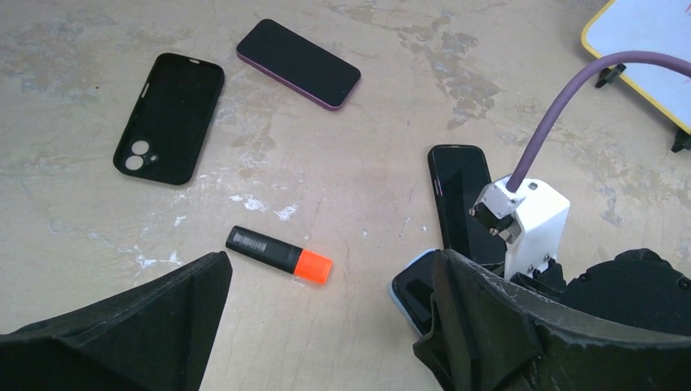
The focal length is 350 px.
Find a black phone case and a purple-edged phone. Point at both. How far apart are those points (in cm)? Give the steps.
Black phone case: pixel (170, 118), depth ≈ 37.2 cm
Purple-edged phone: pixel (298, 62), depth ≈ 42.8 cm
Difference across the image ≈ 15.2 cm
Depth difference = 42.8 - 37.2 = 5.6 cm
Total distance = √(difference across the image² + depth difference²) = √(15.2² + 5.6²) = 16.2 cm
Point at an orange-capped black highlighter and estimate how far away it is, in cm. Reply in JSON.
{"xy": [280, 255], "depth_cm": 34.3}
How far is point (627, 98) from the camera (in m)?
0.541
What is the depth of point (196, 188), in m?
0.362
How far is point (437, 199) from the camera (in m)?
0.408
